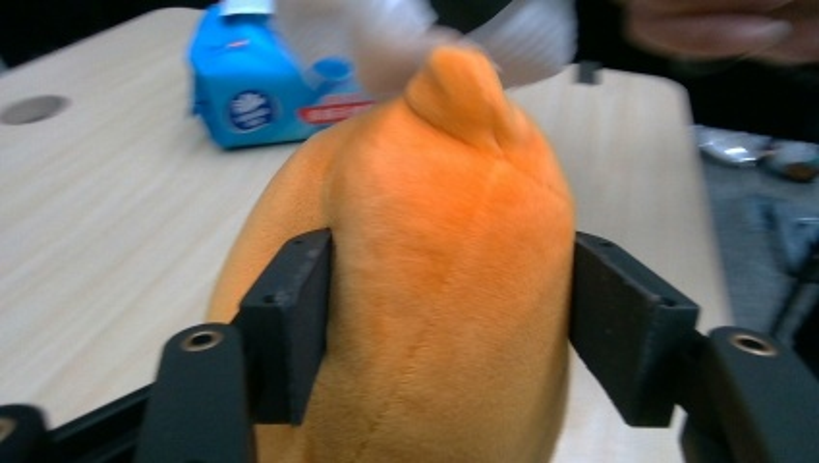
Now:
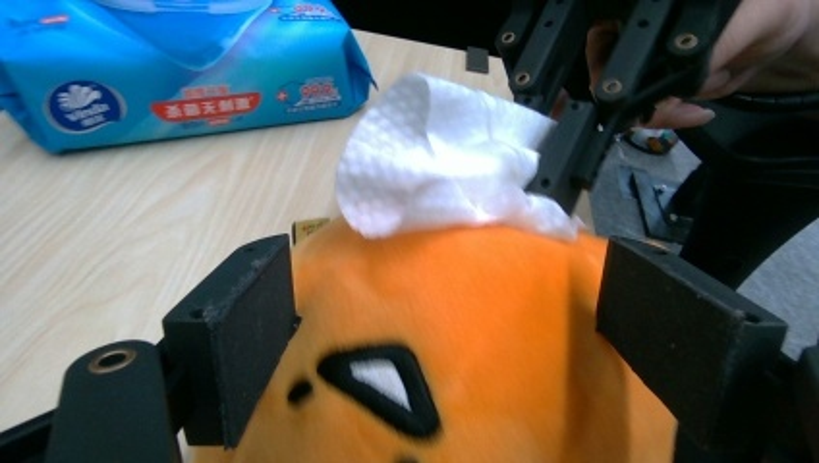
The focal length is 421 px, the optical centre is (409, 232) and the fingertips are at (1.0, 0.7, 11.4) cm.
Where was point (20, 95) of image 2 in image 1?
[209, 102]
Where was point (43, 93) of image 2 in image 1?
[224, 100]
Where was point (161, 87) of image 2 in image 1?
[308, 95]
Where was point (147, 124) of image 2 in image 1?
[294, 126]
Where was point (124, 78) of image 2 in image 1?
[282, 87]
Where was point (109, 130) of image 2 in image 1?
[266, 130]
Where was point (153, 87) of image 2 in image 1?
[302, 95]
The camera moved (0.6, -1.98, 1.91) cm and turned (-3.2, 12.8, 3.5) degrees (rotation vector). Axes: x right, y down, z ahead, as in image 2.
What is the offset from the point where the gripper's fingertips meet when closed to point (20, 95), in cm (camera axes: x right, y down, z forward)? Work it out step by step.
In image 1: (209, 102)
Lens distortion: small
Corrected for the turn = (209, 102) rotated by (3.2, -12.8, -3.5) degrees = (61, 71)
Disparity in x = 61 - 20 = 41 px
Pixels from centre = 61 - 409 = -348 px
Depth = (focal length * move right - pixels from centre * move ahead) / disparity = (421 * 0.6 - (-348) * 1.91) / 41 = (252.6 - (-664.68)) / 41 = 917.28 / 41 = 22.4 cm
Right of the camera: about -20.9 cm
Down from the camera: about -7.4 cm
Offset = (right, down, depth) - fingertips = (-20.9, -7.4, 22.4) - (1.0, 0.7, 11.4) = (-21.9, -8.1, 11.0) cm
Is that point where the fingertips would close? no
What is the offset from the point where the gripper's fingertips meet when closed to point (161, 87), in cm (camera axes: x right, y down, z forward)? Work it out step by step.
In image 1: (308, 95)
Lens distortion: small, but the parallax is too slight for a reliable depth
Depth by eye: about 23.4 cm
Right of the camera = (x - centre x) * depth / focal length = (161 - 409) * 23.4 / 421 = -13.8 cm
Down from the camera = (y - centre y) * depth / focal length = (87 - 232) * 23.4 / 421 = -8.1 cm
Offset = (right, down, depth) - fingertips = (-13.8, -8.1, 23.4) - (1.0, 0.7, 11.4) = (-14.8, -8.8, 12.0) cm
Is that point where the fingertips would close? no
